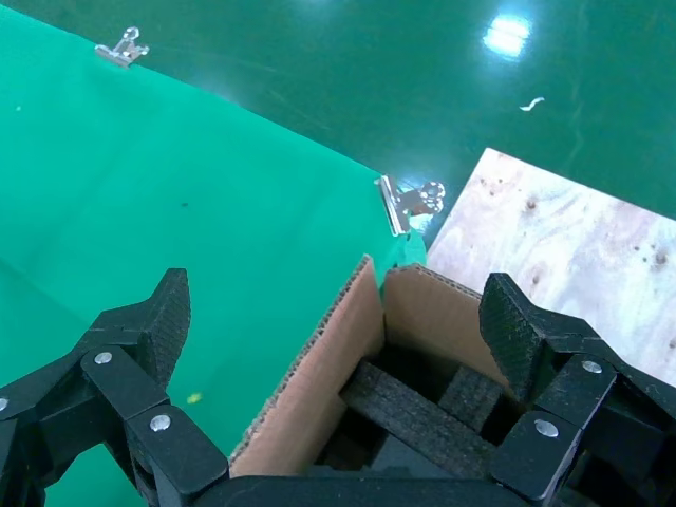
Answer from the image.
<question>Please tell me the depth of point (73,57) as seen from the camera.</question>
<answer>Roughly 669 mm</answer>
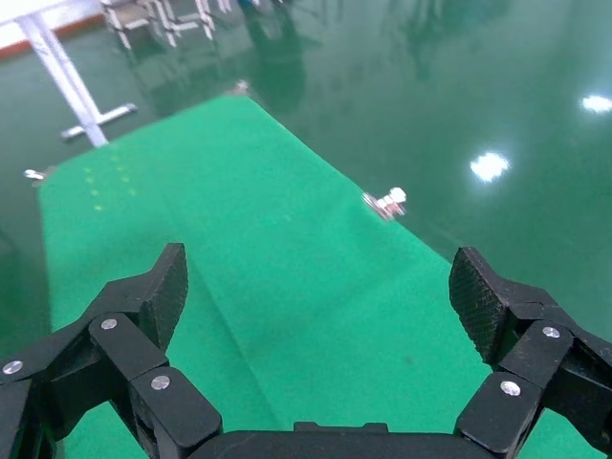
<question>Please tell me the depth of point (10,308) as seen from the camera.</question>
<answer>Roughly 1585 mm</answer>
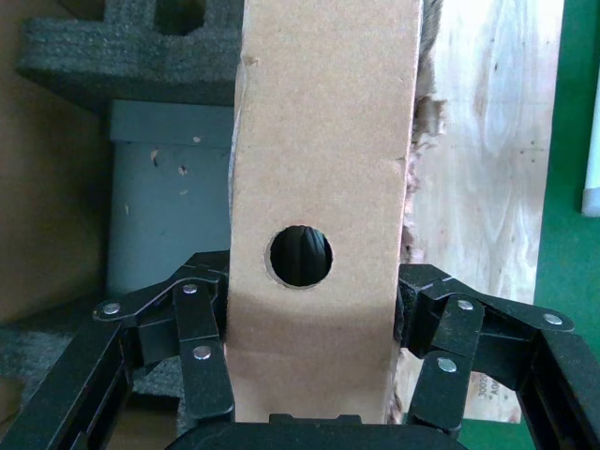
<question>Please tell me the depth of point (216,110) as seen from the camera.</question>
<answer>Roughly 387 mm</answer>
